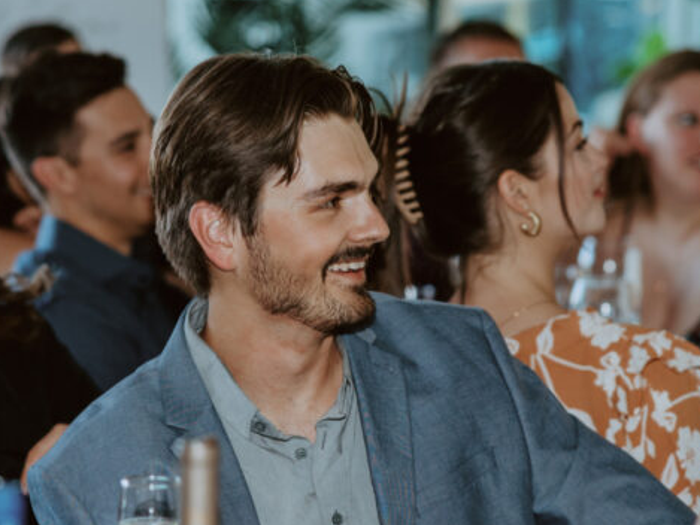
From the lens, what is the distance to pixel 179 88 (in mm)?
2366

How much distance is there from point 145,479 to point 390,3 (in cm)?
646

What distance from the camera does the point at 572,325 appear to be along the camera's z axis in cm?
282

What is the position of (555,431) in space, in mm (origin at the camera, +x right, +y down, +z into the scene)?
(273, 225, 2286)

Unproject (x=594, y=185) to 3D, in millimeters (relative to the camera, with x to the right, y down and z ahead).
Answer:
(436, -137, 3088)

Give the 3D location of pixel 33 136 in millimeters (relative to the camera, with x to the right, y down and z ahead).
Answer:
(-796, -317, 4296)

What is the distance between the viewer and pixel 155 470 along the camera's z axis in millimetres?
2024

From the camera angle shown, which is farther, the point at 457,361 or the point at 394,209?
the point at 394,209

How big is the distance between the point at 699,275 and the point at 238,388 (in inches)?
119

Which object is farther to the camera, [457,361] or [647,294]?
[647,294]

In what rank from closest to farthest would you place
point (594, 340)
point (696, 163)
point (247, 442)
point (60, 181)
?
1. point (247, 442)
2. point (594, 340)
3. point (60, 181)
4. point (696, 163)

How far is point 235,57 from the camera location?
7.68 ft

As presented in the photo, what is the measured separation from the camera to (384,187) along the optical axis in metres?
2.94

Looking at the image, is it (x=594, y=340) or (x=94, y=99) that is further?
(x=94, y=99)

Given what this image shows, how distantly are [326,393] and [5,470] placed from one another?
3.35ft

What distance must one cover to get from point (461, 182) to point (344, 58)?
609cm

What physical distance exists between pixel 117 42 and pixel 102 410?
4.62 metres

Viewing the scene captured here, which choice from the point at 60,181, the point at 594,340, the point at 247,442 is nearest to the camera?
the point at 247,442

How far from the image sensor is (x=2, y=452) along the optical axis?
3122 mm

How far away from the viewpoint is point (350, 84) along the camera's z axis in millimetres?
2385

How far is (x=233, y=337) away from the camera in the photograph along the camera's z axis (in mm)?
2334

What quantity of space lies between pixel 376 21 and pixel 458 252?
6.09m

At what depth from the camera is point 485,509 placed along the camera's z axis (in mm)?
2219
